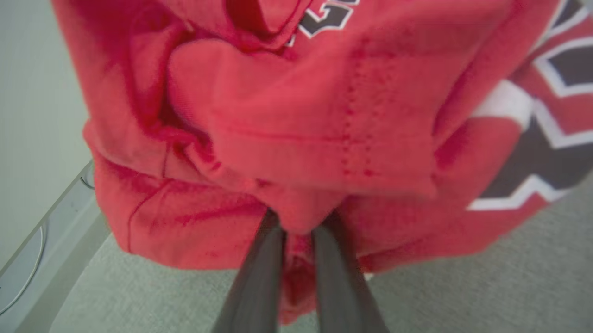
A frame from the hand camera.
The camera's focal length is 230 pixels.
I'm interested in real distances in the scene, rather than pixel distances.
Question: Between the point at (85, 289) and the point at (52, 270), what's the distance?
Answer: 5.9 cm

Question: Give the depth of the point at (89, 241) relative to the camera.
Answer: 16.8 cm

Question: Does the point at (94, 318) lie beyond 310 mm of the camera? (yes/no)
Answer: no

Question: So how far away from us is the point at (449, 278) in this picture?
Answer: 9.9 cm

